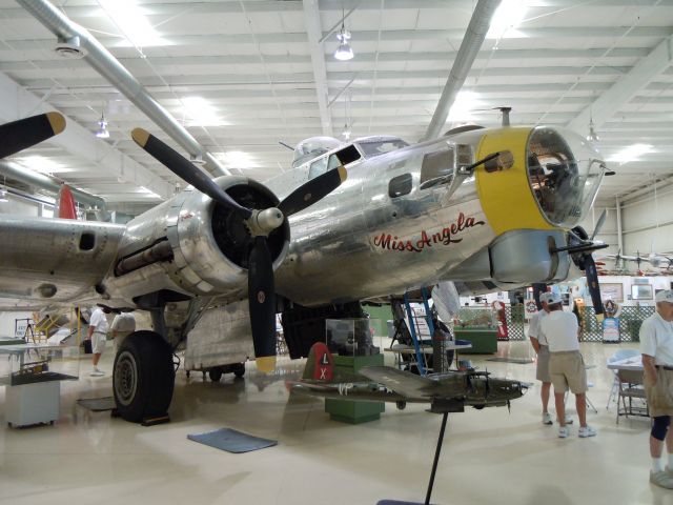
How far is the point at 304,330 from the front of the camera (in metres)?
7.36

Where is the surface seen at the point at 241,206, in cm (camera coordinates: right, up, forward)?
(-99, 48, 524)

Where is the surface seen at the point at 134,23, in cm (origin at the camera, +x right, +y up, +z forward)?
(-394, 445, 980)

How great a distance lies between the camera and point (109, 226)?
21.3 feet

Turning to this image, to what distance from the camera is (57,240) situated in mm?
6059

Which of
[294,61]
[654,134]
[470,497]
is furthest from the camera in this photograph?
[654,134]

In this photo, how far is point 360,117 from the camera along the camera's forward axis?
15.3m

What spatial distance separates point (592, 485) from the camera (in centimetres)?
400

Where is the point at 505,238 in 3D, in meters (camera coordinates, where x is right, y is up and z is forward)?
(1.59, 0.13, 4.76)

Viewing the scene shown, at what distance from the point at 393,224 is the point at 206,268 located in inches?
78.5

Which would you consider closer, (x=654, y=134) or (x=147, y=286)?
(x=147, y=286)

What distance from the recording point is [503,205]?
456cm

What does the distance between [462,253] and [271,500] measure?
2.78 meters

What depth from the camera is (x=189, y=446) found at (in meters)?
5.23

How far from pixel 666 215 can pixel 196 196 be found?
2725cm

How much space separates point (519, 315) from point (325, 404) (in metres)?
15.4

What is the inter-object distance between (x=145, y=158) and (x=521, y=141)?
17.2m

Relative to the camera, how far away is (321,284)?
6316 millimetres

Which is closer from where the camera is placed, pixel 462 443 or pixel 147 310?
pixel 462 443

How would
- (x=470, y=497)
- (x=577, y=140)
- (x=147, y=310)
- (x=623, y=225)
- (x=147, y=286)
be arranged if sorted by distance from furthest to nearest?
(x=623, y=225)
(x=147, y=310)
(x=147, y=286)
(x=577, y=140)
(x=470, y=497)

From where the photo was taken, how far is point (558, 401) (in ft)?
18.5

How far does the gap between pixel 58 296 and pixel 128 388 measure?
2087 millimetres

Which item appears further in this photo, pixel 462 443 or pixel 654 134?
pixel 654 134
